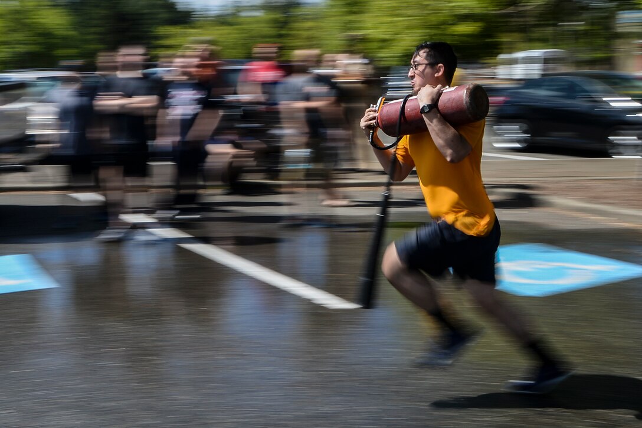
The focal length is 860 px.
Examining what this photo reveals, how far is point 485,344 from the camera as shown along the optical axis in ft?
16.7

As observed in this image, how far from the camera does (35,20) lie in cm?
4141

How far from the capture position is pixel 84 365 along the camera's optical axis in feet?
15.7

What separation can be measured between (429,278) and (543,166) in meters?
8.14

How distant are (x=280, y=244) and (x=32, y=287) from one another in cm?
259

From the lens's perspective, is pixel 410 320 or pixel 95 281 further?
pixel 95 281

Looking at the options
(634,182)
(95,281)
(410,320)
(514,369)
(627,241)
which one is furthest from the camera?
(634,182)

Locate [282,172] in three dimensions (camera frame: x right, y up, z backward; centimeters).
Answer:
(-55, 59, -1226)

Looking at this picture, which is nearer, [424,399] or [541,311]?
[424,399]

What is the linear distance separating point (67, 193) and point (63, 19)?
107 ft

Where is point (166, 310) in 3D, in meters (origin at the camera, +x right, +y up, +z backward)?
(-1.08, -0.67, -6.02)

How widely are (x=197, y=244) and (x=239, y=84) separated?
473cm

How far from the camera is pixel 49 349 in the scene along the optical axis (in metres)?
5.11

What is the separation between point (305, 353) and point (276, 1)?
136 ft

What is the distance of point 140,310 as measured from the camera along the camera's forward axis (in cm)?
602

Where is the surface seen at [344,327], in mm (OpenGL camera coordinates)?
(153, -723, -5508)

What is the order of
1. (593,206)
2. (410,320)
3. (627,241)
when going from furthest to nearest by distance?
(593,206) > (627,241) > (410,320)

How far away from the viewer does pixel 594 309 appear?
19.5 ft

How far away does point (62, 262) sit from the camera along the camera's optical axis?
7777 mm

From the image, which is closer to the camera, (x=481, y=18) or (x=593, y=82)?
(x=481, y=18)

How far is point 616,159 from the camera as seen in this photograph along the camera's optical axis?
15234 mm

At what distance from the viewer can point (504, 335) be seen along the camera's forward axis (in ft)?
14.3

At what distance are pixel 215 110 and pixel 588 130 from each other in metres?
9.82
